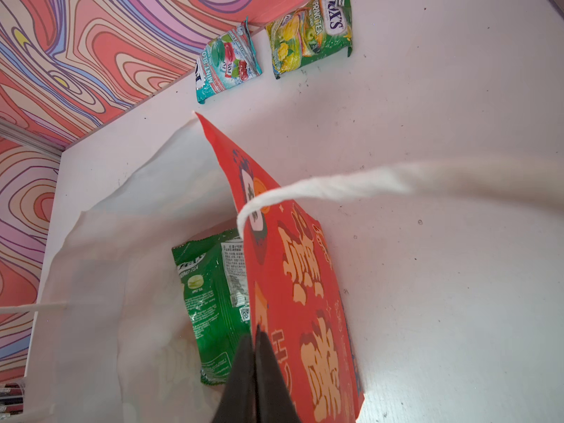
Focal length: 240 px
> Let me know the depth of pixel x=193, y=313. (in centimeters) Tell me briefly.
Somewhere near 21.4 centimeters.
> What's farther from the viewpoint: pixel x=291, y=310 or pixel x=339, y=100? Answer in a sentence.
Pixel x=339, y=100 is more distant.
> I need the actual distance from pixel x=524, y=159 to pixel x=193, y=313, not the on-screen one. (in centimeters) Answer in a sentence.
The distance is about 39.6 centimeters.
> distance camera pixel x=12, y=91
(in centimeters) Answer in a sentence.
That's 53.8 centimeters.
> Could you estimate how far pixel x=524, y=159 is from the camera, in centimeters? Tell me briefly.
31.0 centimeters or so.
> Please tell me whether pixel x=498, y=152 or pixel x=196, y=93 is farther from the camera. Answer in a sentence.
I think pixel x=196, y=93.
